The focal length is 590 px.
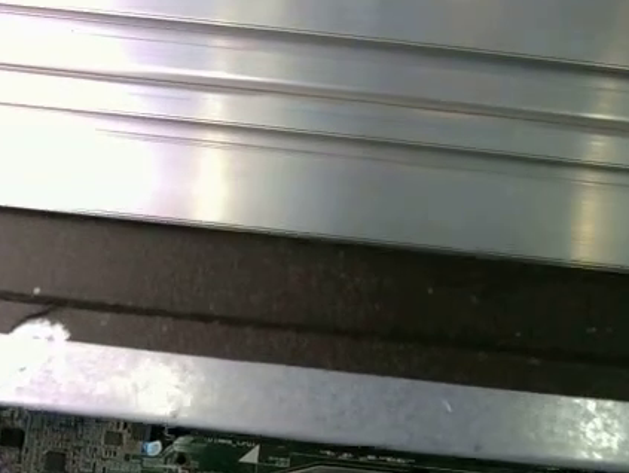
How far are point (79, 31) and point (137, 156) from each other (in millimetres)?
54

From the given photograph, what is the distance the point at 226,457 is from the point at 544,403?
6.56 inches

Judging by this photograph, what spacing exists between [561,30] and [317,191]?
10.9 centimetres

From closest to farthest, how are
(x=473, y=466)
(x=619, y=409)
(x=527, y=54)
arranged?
1. (x=619, y=409)
2. (x=473, y=466)
3. (x=527, y=54)

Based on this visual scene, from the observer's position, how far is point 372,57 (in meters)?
0.221

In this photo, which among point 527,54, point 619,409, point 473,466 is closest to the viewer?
point 619,409

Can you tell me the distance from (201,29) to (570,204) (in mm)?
153

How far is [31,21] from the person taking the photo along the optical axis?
23.4 centimetres

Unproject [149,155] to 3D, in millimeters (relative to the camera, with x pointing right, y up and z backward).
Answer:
(-62, 30, -227)

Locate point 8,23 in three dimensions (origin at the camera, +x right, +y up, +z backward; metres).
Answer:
(-0.117, 0.082, -0.234)

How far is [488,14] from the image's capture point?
0.717ft

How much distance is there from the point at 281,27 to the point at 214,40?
0.085 feet

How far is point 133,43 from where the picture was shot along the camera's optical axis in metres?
0.230

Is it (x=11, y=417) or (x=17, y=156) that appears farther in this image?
(x=17, y=156)

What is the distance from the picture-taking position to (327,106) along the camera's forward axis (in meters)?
0.222

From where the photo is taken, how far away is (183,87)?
0.227 meters

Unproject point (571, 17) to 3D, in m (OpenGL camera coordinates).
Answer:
(0.096, 0.082, -0.215)

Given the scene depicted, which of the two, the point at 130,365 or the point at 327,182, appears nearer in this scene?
the point at 130,365

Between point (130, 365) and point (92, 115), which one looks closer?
point (130, 365)

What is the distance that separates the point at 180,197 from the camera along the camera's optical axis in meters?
0.225

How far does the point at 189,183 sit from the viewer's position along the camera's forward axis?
225 mm

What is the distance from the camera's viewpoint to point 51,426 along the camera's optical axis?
0.671 feet

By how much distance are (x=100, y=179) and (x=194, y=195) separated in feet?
0.118
